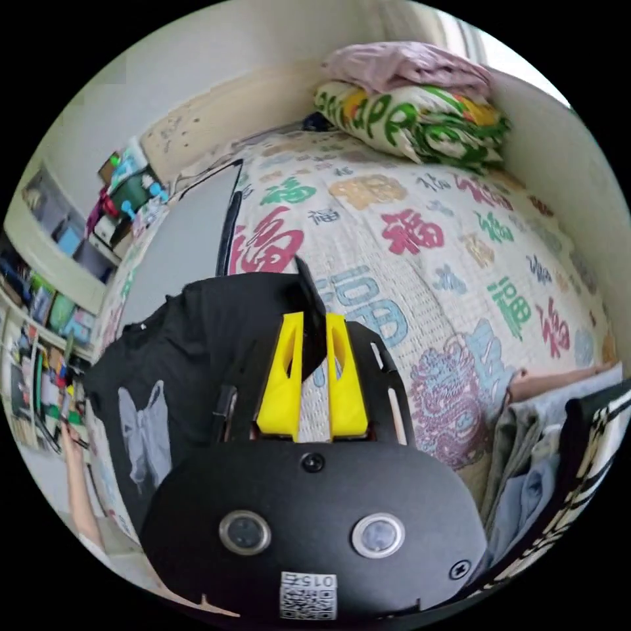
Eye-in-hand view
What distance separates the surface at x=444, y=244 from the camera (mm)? 301 millimeters
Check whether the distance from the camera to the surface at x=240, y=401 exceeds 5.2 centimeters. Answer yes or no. yes
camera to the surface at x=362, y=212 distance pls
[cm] 37.6 centimeters
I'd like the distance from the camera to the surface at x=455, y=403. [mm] 192 millimeters
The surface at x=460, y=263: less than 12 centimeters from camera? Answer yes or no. no
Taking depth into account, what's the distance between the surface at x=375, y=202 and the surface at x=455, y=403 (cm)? 44.8 centimeters
